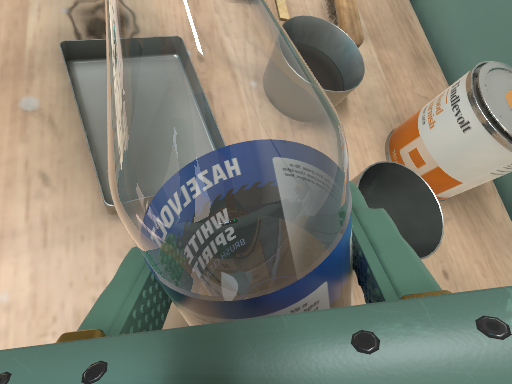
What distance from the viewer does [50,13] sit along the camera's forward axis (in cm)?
31.1

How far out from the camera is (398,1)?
1.735ft

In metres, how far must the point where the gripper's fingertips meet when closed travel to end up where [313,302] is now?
0.066

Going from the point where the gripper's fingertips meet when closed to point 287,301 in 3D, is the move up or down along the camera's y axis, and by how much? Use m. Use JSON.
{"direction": "down", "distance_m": 0.019}

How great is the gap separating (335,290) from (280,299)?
24 mm

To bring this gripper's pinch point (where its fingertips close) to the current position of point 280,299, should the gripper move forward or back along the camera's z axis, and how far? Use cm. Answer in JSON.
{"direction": "back", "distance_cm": 6.9}

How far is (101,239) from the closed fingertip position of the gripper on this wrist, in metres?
0.159

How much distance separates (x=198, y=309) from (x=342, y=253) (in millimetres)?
44

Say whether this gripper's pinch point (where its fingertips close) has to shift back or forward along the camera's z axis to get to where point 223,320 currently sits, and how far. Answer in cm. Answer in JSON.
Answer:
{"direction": "back", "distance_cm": 6.4}

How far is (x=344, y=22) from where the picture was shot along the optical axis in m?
0.400

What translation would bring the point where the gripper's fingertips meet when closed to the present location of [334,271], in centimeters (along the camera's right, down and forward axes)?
(2.2, 1.3, -6.0)

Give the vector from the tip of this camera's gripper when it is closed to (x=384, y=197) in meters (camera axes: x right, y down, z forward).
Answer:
(0.119, -0.005, 0.144)

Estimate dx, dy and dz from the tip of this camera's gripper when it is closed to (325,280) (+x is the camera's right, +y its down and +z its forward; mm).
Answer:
(18, 15, -62)

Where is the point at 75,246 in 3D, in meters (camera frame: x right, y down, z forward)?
(-0.138, 0.042, 0.242)

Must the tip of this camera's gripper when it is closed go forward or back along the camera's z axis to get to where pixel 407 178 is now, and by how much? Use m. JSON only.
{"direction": "forward", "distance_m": 0.115}

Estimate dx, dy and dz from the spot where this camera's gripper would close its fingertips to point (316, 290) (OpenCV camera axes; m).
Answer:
(0.016, 0.017, -0.063)

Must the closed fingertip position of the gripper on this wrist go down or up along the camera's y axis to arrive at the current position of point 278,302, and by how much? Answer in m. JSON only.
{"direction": "down", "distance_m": 0.019}

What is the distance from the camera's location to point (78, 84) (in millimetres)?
291

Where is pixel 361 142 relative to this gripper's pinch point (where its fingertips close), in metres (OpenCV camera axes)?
(0.125, -0.070, 0.227)
